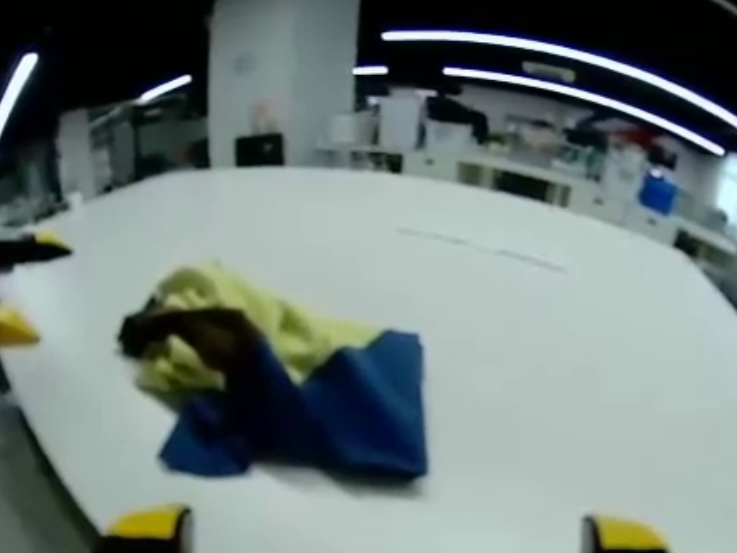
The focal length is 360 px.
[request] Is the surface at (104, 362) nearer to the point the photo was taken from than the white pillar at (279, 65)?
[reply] Yes
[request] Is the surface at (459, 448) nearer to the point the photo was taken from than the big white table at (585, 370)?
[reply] Yes
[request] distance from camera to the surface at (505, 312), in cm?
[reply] 35.4
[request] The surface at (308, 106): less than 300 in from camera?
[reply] Yes
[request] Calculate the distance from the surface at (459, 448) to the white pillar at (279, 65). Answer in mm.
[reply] 3178
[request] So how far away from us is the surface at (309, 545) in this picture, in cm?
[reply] 13.7
